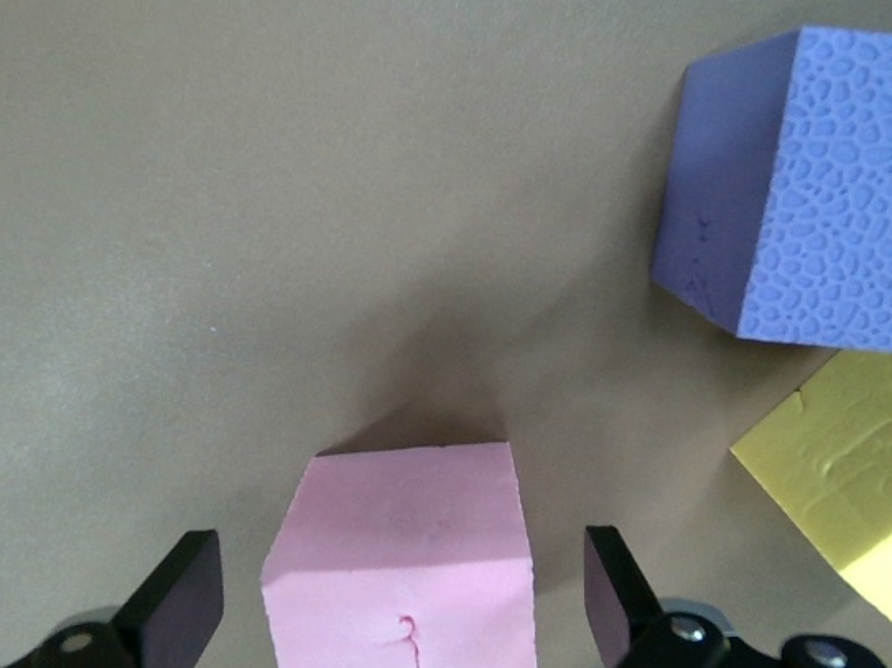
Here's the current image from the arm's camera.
Question: Distance of the pink foam cube @ (x=404, y=579) from the gripper fingertips? I need it in cm. A rough figure will do. Write numbers in words.
Answer: Two centimetres

